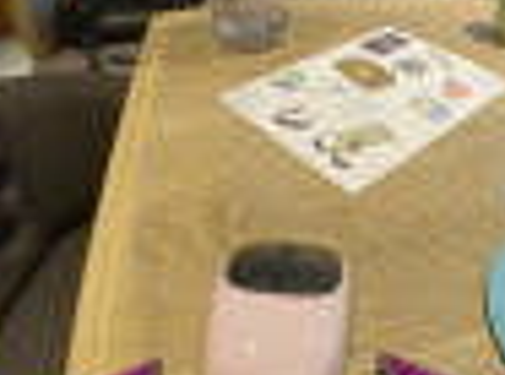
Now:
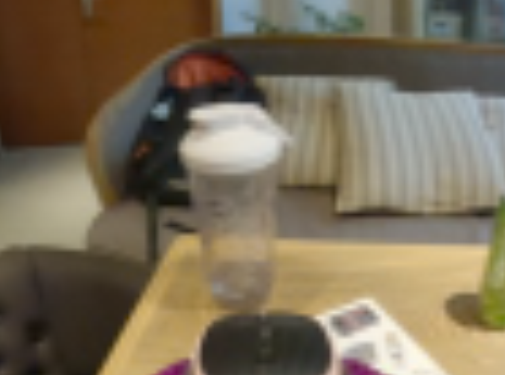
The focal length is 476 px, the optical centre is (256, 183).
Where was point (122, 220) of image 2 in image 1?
[62, 63]
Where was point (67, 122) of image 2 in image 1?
out of view
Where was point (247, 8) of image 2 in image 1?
out of view
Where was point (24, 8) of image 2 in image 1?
out of view
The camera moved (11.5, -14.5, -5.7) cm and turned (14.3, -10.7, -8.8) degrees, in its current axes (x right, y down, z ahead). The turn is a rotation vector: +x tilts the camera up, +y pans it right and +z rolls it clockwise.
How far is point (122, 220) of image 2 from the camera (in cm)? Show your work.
In image 1: (62, 63)
Lens distortion: too large to triangulate
Depth by eye ≈ 119.6 cm
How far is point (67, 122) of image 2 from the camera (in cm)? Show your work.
In image 1: out of view, so can't triangulate
Depth by eye ≈ 327.0 cm
